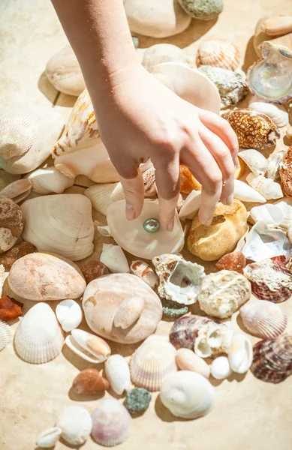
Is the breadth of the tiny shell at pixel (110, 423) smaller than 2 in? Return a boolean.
true
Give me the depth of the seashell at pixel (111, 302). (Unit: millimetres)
approximately 565 mm
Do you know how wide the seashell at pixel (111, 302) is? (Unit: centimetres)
approximately 6.3 cm
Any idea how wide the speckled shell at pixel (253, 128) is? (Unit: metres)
approximately 0.036 m
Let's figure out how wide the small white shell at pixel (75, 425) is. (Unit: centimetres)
approximately 2.9 cm
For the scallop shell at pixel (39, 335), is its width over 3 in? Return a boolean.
false
